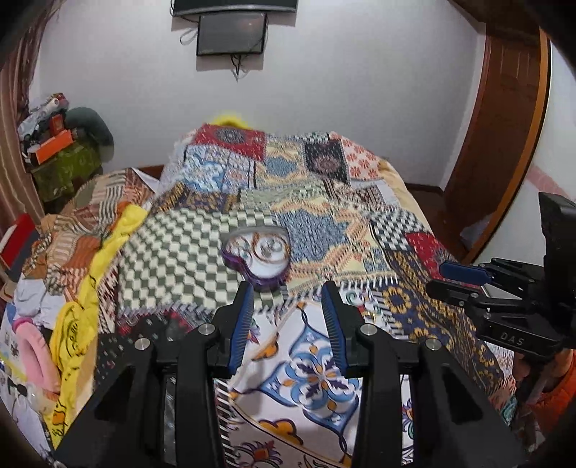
Query: How far is pixel x=446, y=240 located from the patchwork quilt at x=324, y=223?
[A] 174 mm
[B] 360 mm
[C] 747 mm
[D] 1550 mm
Result: D
Query: Where along the depth axis is pixel x=315, y=365, counting from the camera?
[A] 182 mm
[B] 45 mm
[C] 23 mm
[D] 91 mm
Result: A
Query: distance camera the bed at x=413, y=259
[A] 355 mm
[B] 212 mm
[C] 595 mm
Result: A
Query: In the actual world, the bed at x=413, y=259 is how far from pixel x=369, y=316?
[A] 186 mm
[B] 804 mm
[C] 387 mm
[D] 1670 mm
Result: A
Query: is the patchwork quilt at x=324, y=223 further away than 250 mm from cam
[A] No
[B] Yes
Result: B
Query: Give the 3D distance separating pixel x=315, y=365 and pixel x=268, y=342.
[A] 117 mm
[B] 58 mm
Result: B
